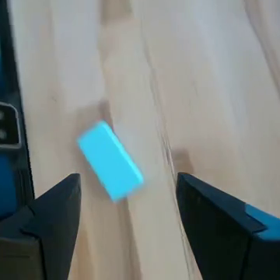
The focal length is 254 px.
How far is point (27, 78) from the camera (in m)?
0.262
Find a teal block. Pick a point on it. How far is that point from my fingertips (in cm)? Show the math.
Where the fingertips would meet: at (132, 184), depth ≈ 10.9 cm
Teal block: at (110, 160), depth ≈ 20.4 cm
Forward = object depth - fingertip depth = 20.4 - 10.9 = 9.5 cm
Right of the fingertips ≈ -0.8 cm
Down from the fingertips ≈ -0.3 cm
Total distance = √(forward² + right² + down²) = √(9.5² + (-0.8)² + (-0.3)²) = 9.5 cm
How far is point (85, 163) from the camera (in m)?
0.228
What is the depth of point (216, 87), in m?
0.191
